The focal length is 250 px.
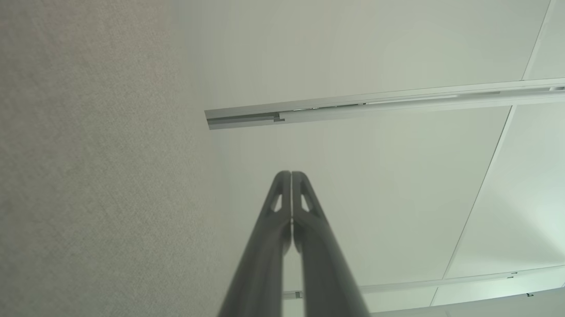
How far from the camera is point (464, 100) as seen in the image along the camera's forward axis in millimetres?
535

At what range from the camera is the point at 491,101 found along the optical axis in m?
0.533

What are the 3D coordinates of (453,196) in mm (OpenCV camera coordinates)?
(485, 110, 700)

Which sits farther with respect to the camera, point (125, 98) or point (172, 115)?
point (172, 115)

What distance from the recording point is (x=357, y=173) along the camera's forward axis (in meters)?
0.662

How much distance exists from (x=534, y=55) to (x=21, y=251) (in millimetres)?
782

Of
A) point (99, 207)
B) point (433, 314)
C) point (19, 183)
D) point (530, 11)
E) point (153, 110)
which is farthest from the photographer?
point (433, 314)

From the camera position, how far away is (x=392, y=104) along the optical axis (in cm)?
55.0

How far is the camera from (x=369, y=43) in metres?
0.475

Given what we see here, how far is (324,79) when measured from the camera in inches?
21.34

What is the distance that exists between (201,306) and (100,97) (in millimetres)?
288

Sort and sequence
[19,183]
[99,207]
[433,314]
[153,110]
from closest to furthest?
[19,183] < [99,207] < [153,110] < [433,314]

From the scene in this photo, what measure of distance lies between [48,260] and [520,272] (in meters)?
1.335

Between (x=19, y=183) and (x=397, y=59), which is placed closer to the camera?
(x=19, y=183)

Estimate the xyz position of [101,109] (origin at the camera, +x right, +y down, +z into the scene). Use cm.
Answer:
(-14.0, -3.8, 19.8)

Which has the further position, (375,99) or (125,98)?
(375,99)

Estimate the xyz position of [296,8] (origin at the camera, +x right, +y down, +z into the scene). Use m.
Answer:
(0.028, -0.299, 0.486)

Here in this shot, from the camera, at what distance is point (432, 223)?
2.506ft

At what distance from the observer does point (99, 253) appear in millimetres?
189

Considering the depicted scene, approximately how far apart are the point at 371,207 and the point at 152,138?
2.067ft

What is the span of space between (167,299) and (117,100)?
0.667 feet

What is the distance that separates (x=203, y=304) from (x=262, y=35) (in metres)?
0.493

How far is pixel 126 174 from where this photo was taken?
0.222 m
